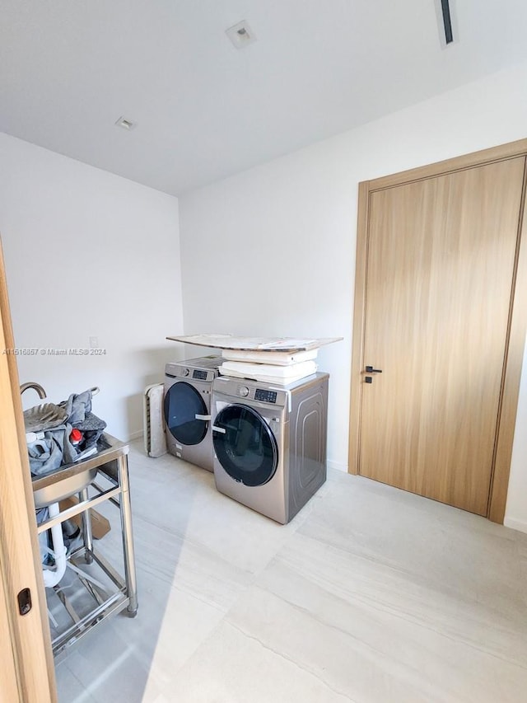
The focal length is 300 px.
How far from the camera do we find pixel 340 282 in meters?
2.39

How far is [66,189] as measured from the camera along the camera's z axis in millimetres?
2525

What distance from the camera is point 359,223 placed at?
2230 mm

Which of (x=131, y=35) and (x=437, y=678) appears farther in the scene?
(x=131, y=35)

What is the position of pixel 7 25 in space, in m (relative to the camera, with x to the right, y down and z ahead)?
(-1.15, -1.47, 1.34)

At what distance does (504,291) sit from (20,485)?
2.35 metres

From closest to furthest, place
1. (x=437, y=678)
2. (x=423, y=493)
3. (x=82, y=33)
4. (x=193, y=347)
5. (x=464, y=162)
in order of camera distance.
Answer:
1. (x=437, y=678)
2. (x=82, y=33)
3. (x=464, y=162)
4. (x=423, y=493)
5. (x=193, y=347)

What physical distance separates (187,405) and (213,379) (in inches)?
19.8

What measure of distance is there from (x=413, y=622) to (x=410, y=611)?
2.0 inches

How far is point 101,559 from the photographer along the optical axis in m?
1.62

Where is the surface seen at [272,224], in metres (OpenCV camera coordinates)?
(0.08, -1.14, 2.68)

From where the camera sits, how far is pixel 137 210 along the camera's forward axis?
3051mm

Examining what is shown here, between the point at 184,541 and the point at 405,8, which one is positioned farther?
the point at 184,541

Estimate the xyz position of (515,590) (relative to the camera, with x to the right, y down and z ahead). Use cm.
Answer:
(126, 120, 149)

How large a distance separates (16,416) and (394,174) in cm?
244

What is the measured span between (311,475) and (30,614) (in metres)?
1.83

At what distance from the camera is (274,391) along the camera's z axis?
6.09 ft

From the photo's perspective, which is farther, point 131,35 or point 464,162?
point 464,162

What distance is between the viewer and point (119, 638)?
1.30m

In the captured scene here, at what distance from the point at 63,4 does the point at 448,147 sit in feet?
6.88

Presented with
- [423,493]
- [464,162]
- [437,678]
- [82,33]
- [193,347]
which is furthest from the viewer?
[193,347]

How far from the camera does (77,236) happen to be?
263 centimetres

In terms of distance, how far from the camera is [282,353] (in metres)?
1.92
